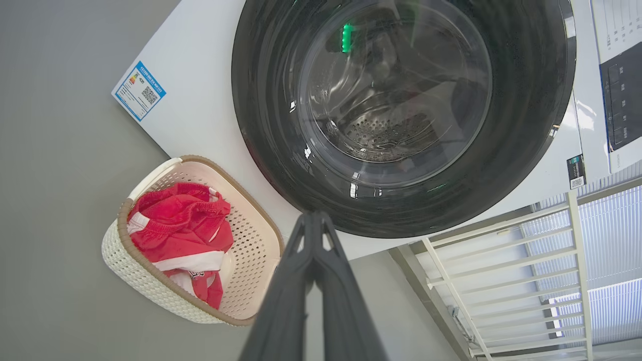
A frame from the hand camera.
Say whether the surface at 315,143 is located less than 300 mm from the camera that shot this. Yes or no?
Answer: no
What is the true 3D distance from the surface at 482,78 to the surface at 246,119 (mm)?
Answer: 355
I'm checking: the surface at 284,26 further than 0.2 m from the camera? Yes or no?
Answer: yes
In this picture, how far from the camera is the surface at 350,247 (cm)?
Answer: 55.1
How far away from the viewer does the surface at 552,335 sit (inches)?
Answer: 63.0
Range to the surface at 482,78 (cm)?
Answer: 33.6
